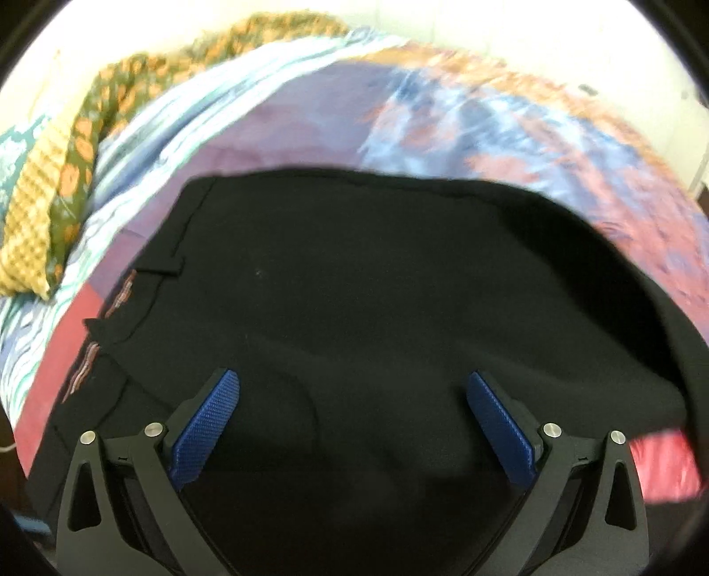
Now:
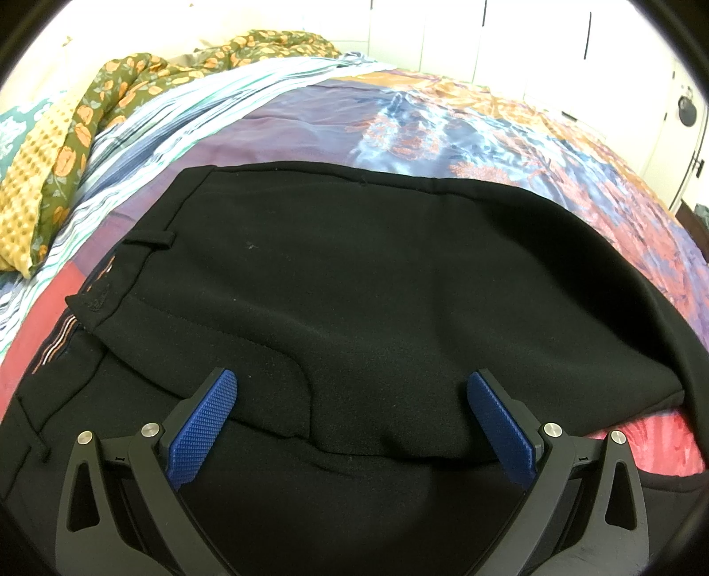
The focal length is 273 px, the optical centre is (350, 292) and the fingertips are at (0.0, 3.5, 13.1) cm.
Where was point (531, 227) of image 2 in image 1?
[546, 234]
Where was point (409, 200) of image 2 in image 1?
[419, 203]
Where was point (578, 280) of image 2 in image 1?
[592, 291]
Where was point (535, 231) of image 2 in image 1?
[550, 238]
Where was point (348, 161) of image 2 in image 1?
[357, 161]
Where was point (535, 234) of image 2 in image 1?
[550, 241]
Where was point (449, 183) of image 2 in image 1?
[461, 185]
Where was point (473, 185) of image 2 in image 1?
[485, 187]
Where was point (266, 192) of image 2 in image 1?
[272, 203]
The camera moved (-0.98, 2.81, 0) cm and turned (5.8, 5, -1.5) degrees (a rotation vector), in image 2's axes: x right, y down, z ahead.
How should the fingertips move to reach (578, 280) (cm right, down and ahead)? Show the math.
Match in image 1: (592, 291)
Lens distortion: too large to triangulate
Estimated depth ≈ 14.9 cm
Right of the camera ≈ 16.9 cm
Down from the camera ≈ -0.9 cm
From the fingertips = (right, down, depth) - fingertips = (16.9, -0.9, 14.9) - (0.0, 3.5, 13.1) = (16.9, -4.4, 1.8) cm
Between the fingers? no
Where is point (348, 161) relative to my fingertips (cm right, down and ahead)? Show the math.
Match in image 1: (357, 161)
Lens distortion: small
With the camera's turn undone = (357, 161) rotated by (-5.8, -5, 1.5) degrees = (336, 193)
Disparity in y = 193 - 161 = 32 px
Pixels from centre = 193 - 292 = -99 px
Depth = (focal length * move down - pixels from centre * move ahead) / disparity = (273 * 2.81 - (-99) * 0) / 32 = (767.13 - 0) / 32 = 767.13 / 32 = 24.0 cm
Right of the camera ≈ -0.1 cm
Down from the camera ≈ -12.6 cm
From the fingertips = (right, down, depth) - fingertips = (-0.1, -12.6, 24.0) - (0.0, 3.5, 13.1) = (-0.1, -16.1, 10.9) cm
Between the fingers? no
